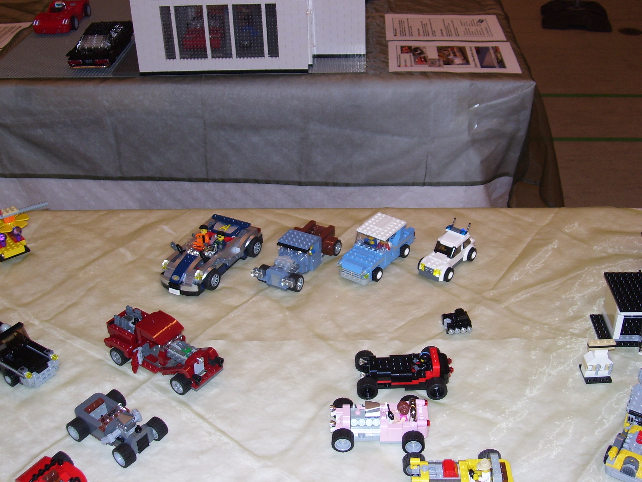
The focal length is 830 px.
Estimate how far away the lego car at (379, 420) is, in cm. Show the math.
Opposite edges: (329, 423), (430, 423)
Real size ≈ 11.0 cm
Size in the image = 430 − 329 = 101 px
Depth = focal length × real size ÷ size in the image = 830 × 11.0 ÷ 101 = 90.4 cm
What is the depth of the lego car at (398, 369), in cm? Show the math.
Opposite edges: (356, 368), (453, 368)
Real size ≈ 11.5 cm
Size in the image = 453 − 356 = 97 px
Depth = focal length × real size ÷ size in the image = 830 × 11.5 ÷ 97 = 98.4 cm
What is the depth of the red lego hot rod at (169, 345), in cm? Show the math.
Opposite edges: (107, 321), (213, 376)
Real size ≈ 14.5 cm
Size in the image = √((213 − 107)² + (376 − 321)²) = 119 px
Depth = focal length × real size ÷ size in the image = 830 × 14.5 ÷ 119 = 101.1 cm
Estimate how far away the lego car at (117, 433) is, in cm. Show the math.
Opposite edges: (79, 404), (146, 447)
Real size ≈ 8.9 cm
Size in the image = √((146 − 79)² + (447 − 404)²) = 80 px
Depth = focal length × real size ÷ size in the image = 830 × 8.9 ÷ 80 = 92.3 cm
